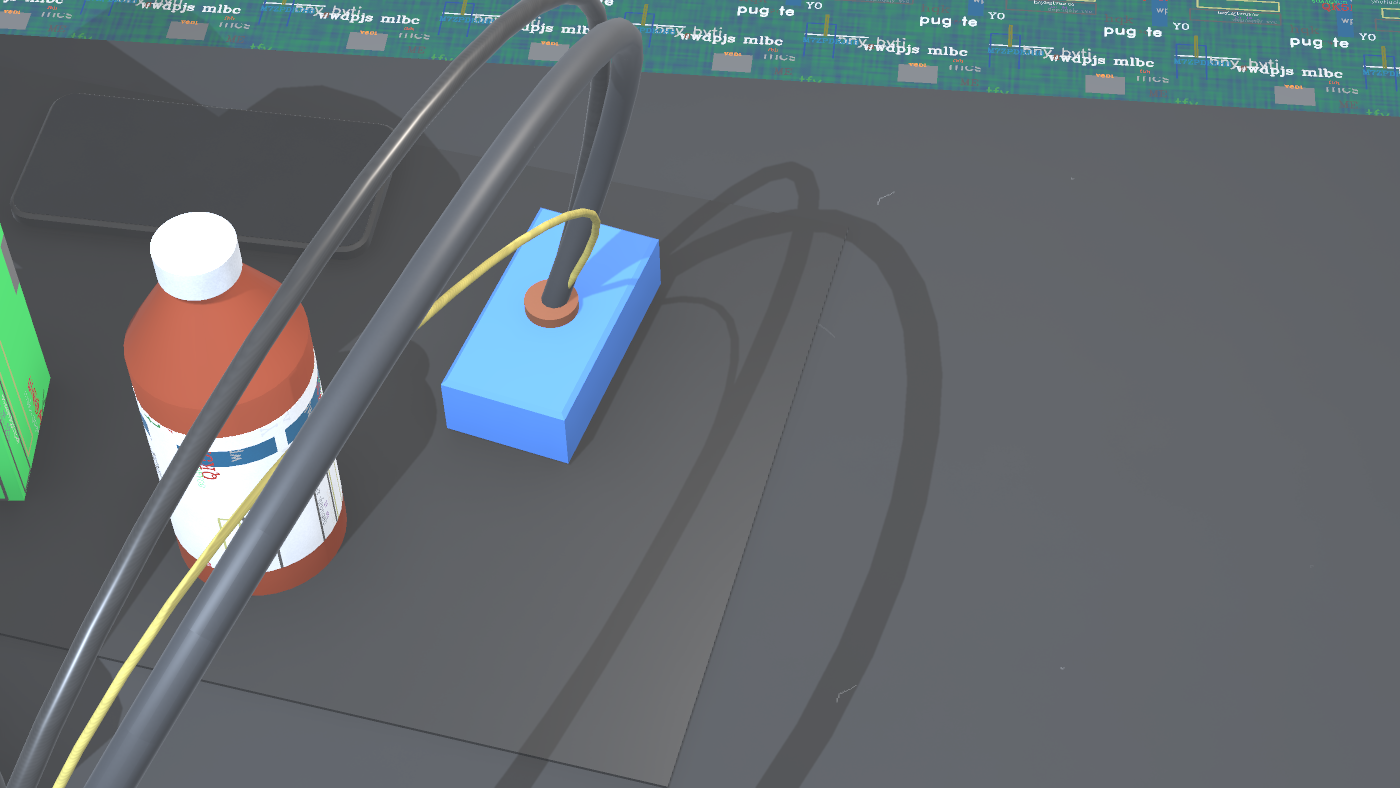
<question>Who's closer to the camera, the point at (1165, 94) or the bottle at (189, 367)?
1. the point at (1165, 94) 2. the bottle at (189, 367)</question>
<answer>2</answer>
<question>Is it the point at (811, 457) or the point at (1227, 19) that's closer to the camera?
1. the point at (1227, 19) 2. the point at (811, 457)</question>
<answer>2</answer>
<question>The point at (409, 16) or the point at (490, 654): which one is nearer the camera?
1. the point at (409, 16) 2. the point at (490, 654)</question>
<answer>2</answer>
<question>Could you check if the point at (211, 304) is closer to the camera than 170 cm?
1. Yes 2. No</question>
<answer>1</answer>
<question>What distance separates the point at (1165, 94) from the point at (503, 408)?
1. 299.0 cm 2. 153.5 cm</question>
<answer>2</answer>
